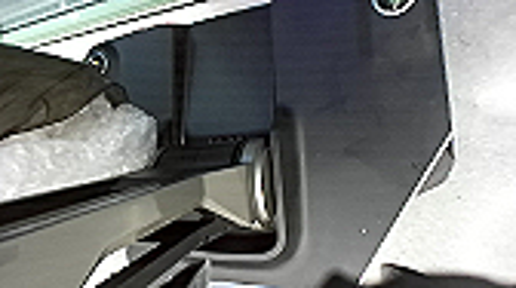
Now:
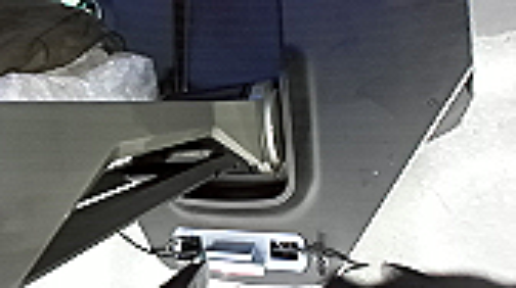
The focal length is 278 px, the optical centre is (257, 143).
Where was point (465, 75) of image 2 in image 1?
[446, 139]
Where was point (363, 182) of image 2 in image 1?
[352, 239]
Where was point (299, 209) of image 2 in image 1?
[290, 264]
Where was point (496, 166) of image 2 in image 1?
[492, 216]
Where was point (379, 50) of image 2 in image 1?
[364, 111]
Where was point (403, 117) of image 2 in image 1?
[390, 176]
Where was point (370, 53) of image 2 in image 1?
[356, 114]
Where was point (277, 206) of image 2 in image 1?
[268, 261]
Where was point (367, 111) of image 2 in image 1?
[354, 169]
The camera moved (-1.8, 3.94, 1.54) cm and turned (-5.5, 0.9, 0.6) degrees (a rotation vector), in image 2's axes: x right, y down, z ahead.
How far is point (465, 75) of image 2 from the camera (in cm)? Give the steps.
Same point in image 1: (446, 139)
Lens distortion: small
Corrected for the turn = (446, 139) rotated by (5.5, -0.9, -0.6) degrees = (441, 110)
Shift in y = 110 − 75 = 35 px
Pixels from centre = 110 − 143 = -33 px
Depth = (focal length × move down − pixels from centre × move ahead) ÷ shift = (278 × 3.94 − (-33) × 1.54) ÷ 35 = (1095.32 − (-50.82)) ÷ 35 = 1146.14 ÷ 35 = 32.7 cm
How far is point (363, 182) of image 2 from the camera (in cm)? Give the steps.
Same point in image 1: (352, 239)
Lens distortion: small
Corrected for the turn = (352, 239) rotated by (5.5, -0.9, -0.6) degrees = (345, 209)
Shift in y = 209 − 182 = 27 px
Pixels from centre = 209 − 143 = 66 px
Depth = (focal length × move down − pixels from centre × move ahead) ÷ shift = (278 × 3.94 − 66 × 1.54) ÷ 27 = (1095.32 − 101.64) ÷ 27 = 993.68 ÷ 27 = 36.8 cm
